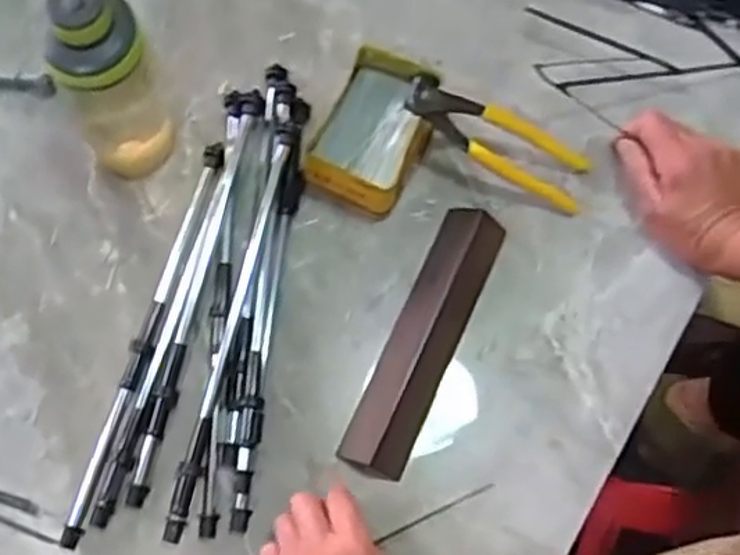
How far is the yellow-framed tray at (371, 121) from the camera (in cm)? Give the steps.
Edges: (412, 60), (338, 201)
Actual size ~ 12.9 cm
Size in the image = sqrt((412 - 338)**2 + (201 - 60)**2) = 159 px
Focal length ~ 840 px
Depth = focal length * actual size / size in the image = 840 * 12.9 / 159 = 68.2 cm
